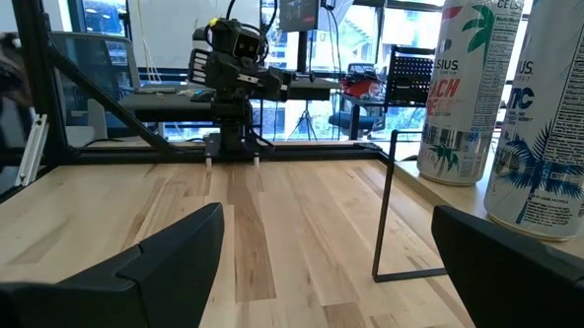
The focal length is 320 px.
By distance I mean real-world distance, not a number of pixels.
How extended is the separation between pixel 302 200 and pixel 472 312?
0.497 m

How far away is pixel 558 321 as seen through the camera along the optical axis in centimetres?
6.0

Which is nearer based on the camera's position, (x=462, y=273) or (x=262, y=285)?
(x=462, y=273)

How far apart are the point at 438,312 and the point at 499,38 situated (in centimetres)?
26.8

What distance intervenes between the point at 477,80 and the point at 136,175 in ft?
2.078

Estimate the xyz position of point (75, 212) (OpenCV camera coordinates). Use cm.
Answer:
(-33.7, 7.5, 51.0)

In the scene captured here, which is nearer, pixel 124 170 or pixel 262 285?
pixel 262 285

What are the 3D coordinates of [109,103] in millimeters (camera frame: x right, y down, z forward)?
(-384, -127, 684)

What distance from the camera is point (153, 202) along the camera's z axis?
552mm

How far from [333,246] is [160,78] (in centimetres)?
336.3

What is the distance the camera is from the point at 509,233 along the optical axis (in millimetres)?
79

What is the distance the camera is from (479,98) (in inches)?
9.65

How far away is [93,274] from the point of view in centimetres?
6.2

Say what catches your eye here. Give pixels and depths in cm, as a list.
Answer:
- table (251, 235): 46.0 cm
- cans (467, 82): 24.4 cm

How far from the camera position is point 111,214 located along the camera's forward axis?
0.507m

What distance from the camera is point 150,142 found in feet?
2.411

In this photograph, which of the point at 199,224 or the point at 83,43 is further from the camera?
the point at 83,43

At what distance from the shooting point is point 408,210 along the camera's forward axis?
0.555m
